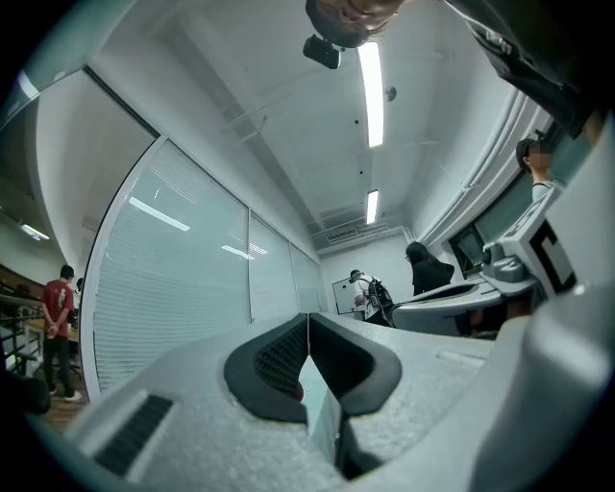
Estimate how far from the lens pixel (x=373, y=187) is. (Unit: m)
2.705 metres
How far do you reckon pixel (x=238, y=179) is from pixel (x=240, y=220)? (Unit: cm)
49.6 centimetres
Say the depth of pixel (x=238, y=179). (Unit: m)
1.426 metres
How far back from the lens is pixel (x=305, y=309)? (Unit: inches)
87.4 inches
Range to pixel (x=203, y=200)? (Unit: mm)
941 millimetres
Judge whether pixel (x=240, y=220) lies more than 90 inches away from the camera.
No
